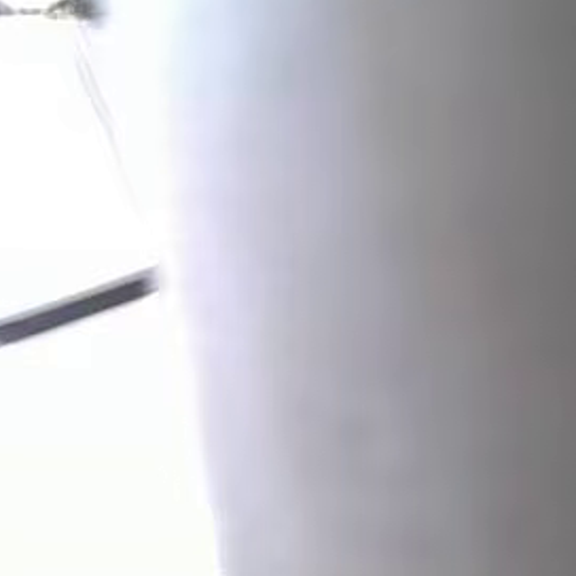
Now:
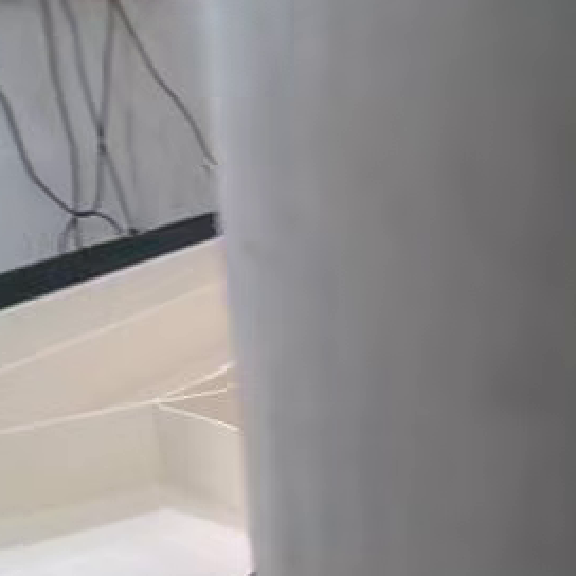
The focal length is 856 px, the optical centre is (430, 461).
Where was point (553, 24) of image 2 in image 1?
out of view
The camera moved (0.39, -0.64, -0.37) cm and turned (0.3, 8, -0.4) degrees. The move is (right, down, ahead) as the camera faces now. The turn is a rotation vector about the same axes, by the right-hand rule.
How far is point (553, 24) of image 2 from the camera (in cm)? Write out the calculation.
Same point in image 1: out of view, so can't triangulate
Depth by eye ≈ 4.1 cm
